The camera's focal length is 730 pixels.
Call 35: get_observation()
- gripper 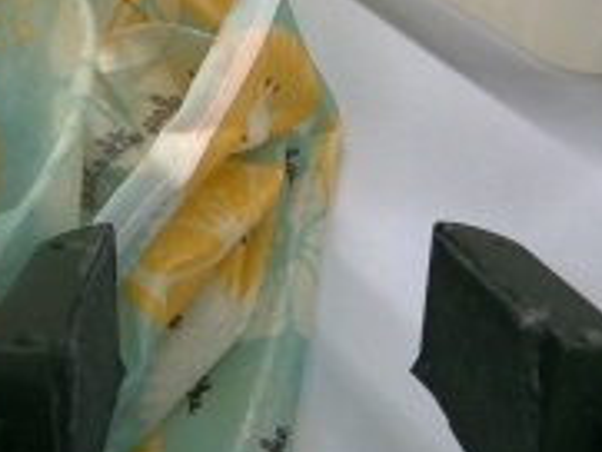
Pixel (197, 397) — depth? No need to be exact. 0.14 metres.
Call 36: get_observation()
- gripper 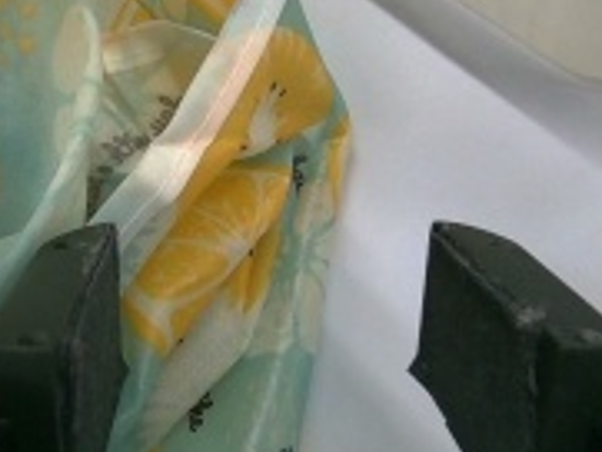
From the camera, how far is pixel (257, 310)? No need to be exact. Somewhere near 0.14 metres.
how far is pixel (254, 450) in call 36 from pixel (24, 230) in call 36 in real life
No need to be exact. Looks like 0.06 metres.
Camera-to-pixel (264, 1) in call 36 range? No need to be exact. Pixel (264, 1) in call 36 sits about 0.12 metres away.
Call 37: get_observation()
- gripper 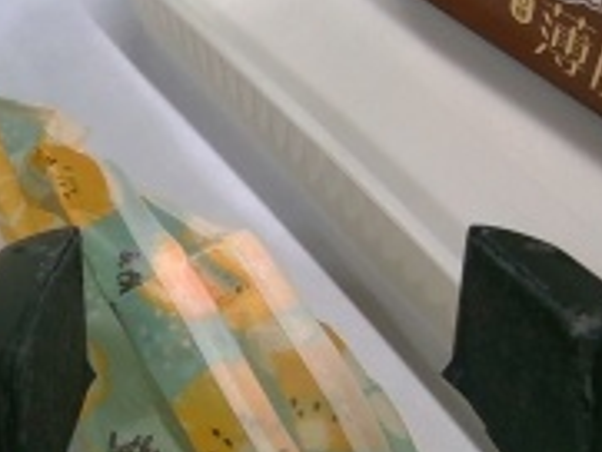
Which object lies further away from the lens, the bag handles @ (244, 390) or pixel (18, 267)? The bag handles @ (244, 390), it's more distant.
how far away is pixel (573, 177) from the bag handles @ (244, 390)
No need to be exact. Best guess: 0.12 metres.
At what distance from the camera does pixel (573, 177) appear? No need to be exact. It's about 0.21 metres away.
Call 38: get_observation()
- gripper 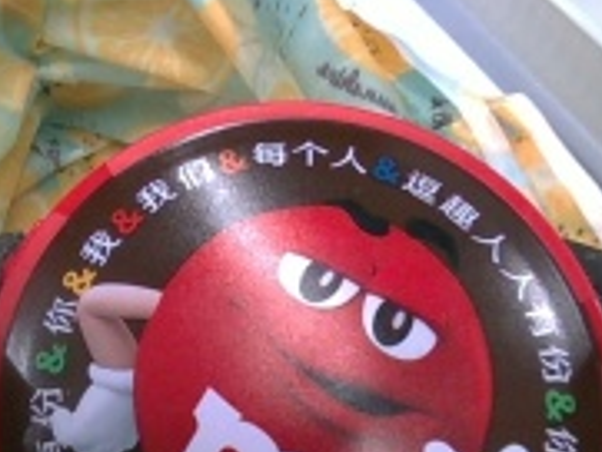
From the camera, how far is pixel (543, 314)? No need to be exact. Pixel (543, 314) sits about 0.08 metres away.
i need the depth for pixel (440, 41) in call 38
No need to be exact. Its depth is about 0.28 metres.
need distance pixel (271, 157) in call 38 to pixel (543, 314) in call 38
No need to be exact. Roughly 0.03 metres in a straight line.
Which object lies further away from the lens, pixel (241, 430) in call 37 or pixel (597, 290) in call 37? Pixel (241, 430) in call 37 sits farther back.
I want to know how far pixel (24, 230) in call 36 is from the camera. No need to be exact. I'd estimate 0.08 metres.
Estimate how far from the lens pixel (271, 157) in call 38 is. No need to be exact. 0.08 metres from the camera.
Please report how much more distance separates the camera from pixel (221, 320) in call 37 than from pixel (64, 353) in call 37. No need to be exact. by 0.07 metres
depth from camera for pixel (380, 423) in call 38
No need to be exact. Estimated at 0.07 metres.
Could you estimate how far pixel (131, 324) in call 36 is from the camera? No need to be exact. 0.10 metres or so.
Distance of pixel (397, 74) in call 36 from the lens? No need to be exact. 0.18 metres or so.
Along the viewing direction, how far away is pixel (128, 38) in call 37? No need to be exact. Approximately 0.26 metres.
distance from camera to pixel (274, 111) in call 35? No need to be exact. That's 0.14 metres.
